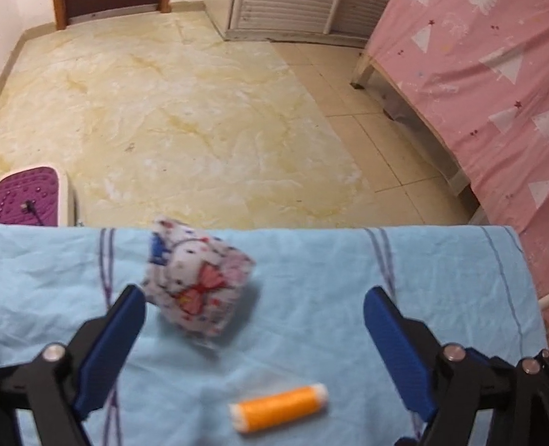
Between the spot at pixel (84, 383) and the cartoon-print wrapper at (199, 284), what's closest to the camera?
The spot at pixel (84, 383) is closer to the camera.
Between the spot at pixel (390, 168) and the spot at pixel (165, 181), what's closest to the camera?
The spot at pixel (165, 181) is closer to the camera.
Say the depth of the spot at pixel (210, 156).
Looks like 121.9 cm.
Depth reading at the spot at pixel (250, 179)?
The camera is 120.7 cm from the spot at pixel (250, 179).
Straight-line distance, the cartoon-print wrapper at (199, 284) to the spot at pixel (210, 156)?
Around 112.8 cm, point to point.
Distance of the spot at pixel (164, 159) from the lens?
Close to 115.7 cm.
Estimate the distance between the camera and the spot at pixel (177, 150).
It's 119.3 cm away.
